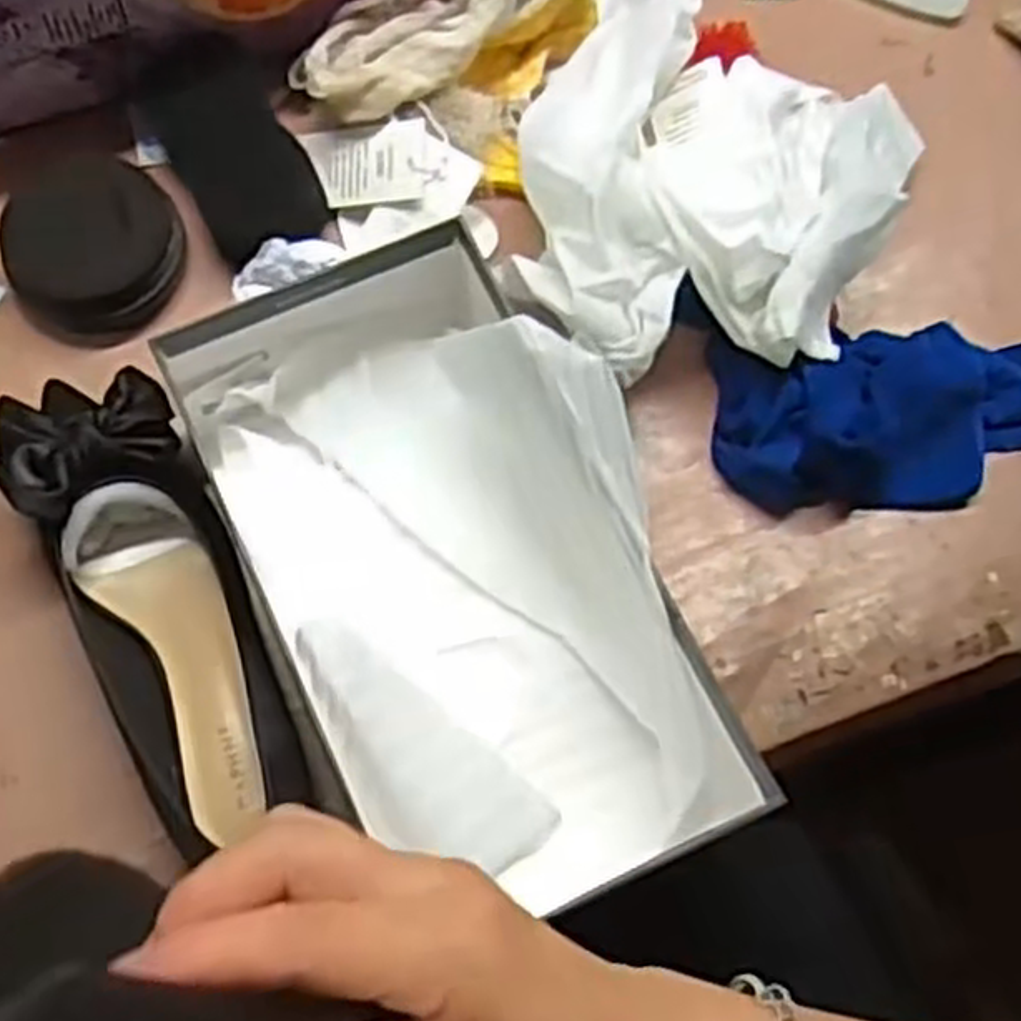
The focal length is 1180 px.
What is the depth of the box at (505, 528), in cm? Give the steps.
Opposite edges: (338, 264), (587, 903)
Real size ≈ 30.8 cm
Apparent size = √((587 - 338)² + (903 - 264)²) = 686 px
Distance = focal length · real size / apparent size = 1180 · 30.8 / 686 = 53.0 cm
